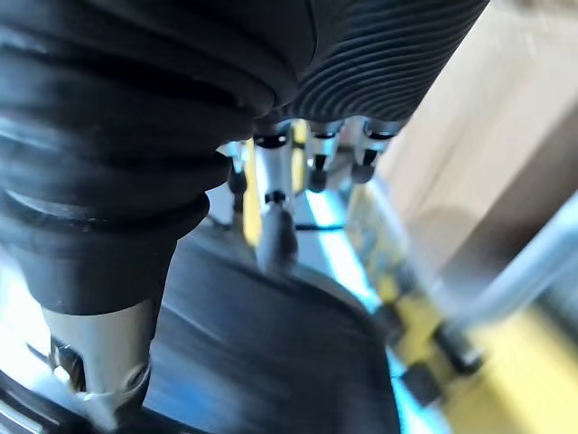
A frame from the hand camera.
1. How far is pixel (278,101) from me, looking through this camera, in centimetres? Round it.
7 cm
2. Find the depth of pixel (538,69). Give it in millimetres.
216 mm
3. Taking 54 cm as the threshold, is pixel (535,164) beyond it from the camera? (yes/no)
no
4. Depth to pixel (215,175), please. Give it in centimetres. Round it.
6 cm
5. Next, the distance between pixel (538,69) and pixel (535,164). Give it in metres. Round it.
0.08 m
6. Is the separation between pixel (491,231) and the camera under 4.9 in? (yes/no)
no
